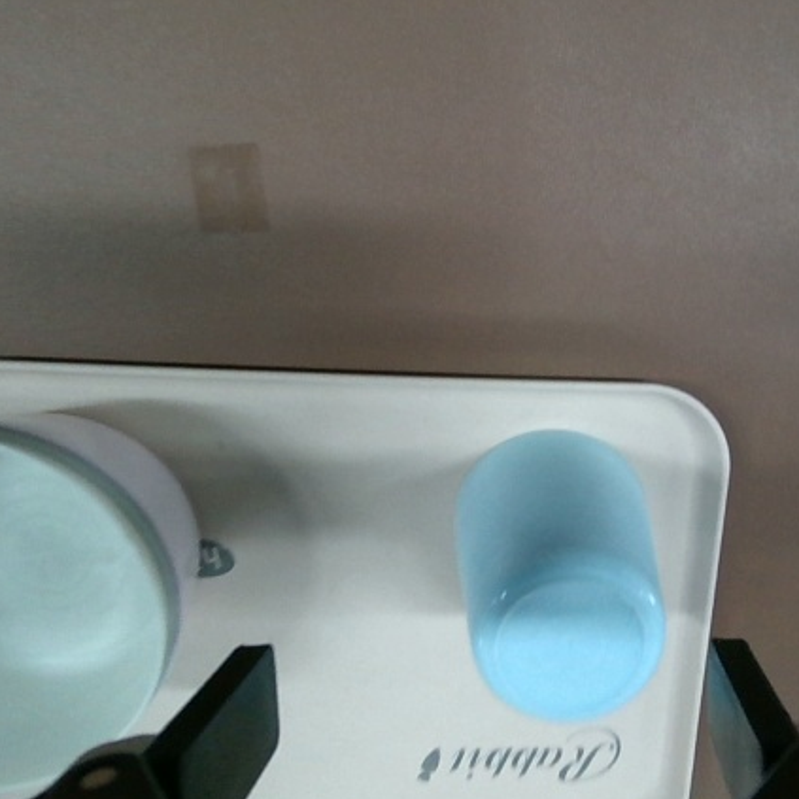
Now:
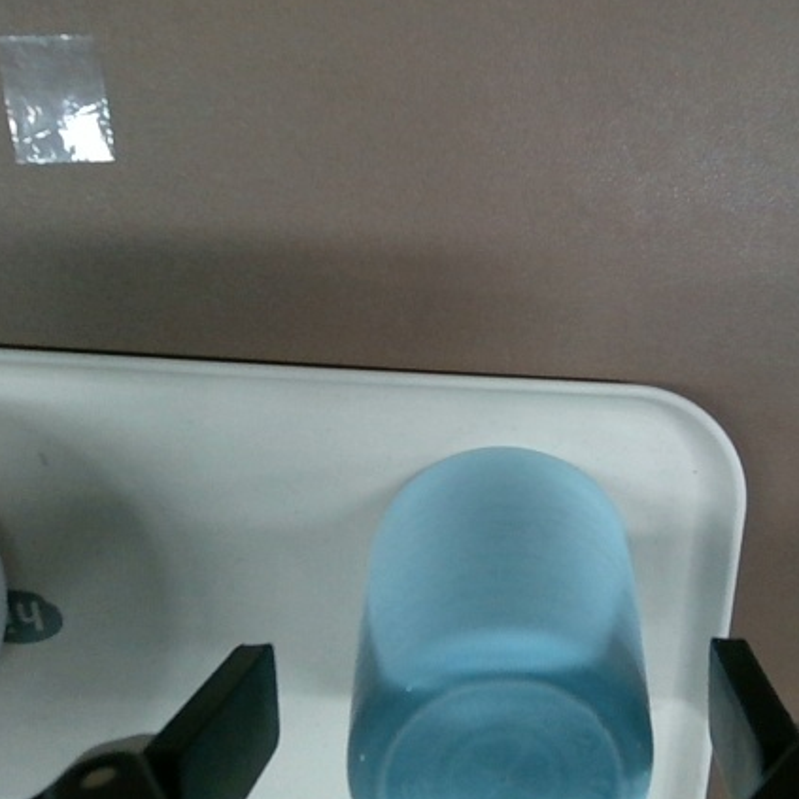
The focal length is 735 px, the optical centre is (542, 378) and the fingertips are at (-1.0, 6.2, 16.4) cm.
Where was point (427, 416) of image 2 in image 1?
[496, 409]
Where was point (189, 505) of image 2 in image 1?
[324, 476]
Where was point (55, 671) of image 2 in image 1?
[231, 597]
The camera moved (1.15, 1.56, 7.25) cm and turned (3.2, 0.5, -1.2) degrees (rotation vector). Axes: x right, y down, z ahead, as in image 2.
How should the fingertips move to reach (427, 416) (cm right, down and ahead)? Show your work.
In image 1: (496, 409)
Lens distortion: small
With the camera's turn undone = (496, 409) rotated by (-3.2, -0.5, 1.2) degrees = (488, 449)
Shift in x = 488 - 427 = 61 px
Pixels from centre = 488 - 542 = -54 px
Depth = (focal length × move right - pixels from centre × move ahead) / shift = (735 × 1.15 - (-54) × 7.25) / 61 = (845.25 - (-391.5)) / 61 = 1236.75 / 61 = 20.3 cm
Right of the camera = (x - centre x) × depth / focal length = (427 - 542) × 20.3 / 735 = -3.2 cm
Down from the camera = (y - centre y) × depth / focal length = (416 - 378) × 20.3 / 735 = 1.0 cm
Offset = (right, down, depth) - fingertips = (-3.2, 1.0, 20.3) - (-1.0, 6.2, 16.4) = (-2.2, -5.2, 3.9) cm
Is that point where the fingertips would close? no
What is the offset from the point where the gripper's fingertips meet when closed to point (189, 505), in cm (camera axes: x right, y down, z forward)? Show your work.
In image 1: (324, 476)
Lens distortion: small
With the camera's turn undone = (324, 476) rotated by (-3.2, -0.5, 1.2) degrees = (313, 514)
Shift in x = 313 - 189 = 124 px
Pixels from centre = 313 - 542 = -229 px
Depth = (focal length × move right - pixels from centre × move ahead) / shift = (735 × 1.15 - (-229) × 7.25) / 124 = (845.25 - (-1660.25)) / 124 = 2505.5 / 124 = 20.2 cm
Right of the camera = (x - centre x) × depth / focal length = (189 - 542) × 20.2 / 735 = -9.7 cm
Down from the camera = (y - centre y) × depth / focal length = (505 - 378) × 20.2 / 735 = 3.5 cm
Offset = (right, down, depth) - fingertips = (-9.7, 3.5, 20.2) - (-1.0, 6.2, 16.4) = (-8.7, -2.7, 3.8) cm
Is that point where the fingertips would close? no
